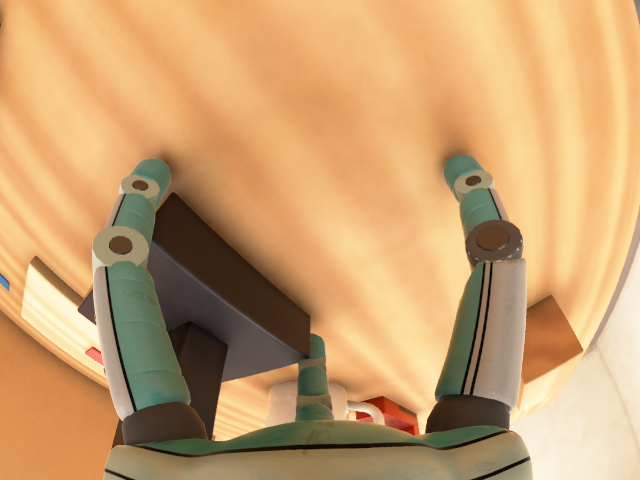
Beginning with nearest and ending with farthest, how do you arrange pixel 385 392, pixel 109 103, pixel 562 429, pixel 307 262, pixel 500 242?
pixel 500 242, pixel 109 103, pixel 307 262, pixel 385 392, pixel 562 429

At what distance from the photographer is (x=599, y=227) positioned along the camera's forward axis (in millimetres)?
142

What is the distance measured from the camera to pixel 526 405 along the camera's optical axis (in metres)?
0.22

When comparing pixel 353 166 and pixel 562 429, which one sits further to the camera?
pixel 562 429

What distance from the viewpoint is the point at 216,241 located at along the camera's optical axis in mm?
138

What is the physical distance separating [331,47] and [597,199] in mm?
203

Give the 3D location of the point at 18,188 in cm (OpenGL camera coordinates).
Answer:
(-21.8, 3.7, -11.3)

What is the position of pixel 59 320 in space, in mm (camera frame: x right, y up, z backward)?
(-275, -85, -193)

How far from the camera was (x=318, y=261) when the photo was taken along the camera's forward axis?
156 millimetres

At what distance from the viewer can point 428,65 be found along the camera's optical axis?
9.1cm

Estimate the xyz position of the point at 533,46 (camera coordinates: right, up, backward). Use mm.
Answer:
(98, 88, -78)

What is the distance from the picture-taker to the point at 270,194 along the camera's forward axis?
0.13 meters

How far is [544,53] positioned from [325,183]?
12.9 cm

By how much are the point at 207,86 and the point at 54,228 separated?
161 mm

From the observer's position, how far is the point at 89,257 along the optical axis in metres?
0.15

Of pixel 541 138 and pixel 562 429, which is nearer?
pixel 541 138

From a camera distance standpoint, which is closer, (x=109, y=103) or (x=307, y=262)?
(x=109, y=103)

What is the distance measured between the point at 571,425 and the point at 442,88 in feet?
13.92

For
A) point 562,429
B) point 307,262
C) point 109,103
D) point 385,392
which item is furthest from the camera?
point 562,429

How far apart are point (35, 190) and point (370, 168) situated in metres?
0.22

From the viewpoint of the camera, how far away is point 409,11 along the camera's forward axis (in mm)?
78

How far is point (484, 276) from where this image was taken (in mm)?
62

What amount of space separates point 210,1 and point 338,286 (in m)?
0.16
